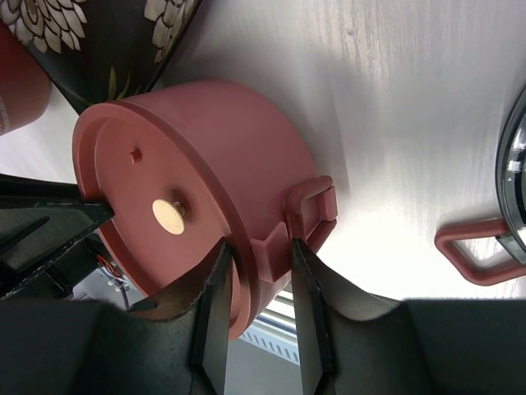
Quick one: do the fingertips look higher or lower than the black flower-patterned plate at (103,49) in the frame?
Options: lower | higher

lower

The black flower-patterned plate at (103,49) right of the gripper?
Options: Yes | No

No

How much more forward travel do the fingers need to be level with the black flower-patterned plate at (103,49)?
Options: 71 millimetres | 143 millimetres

143 millimetres

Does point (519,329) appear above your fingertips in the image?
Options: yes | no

no

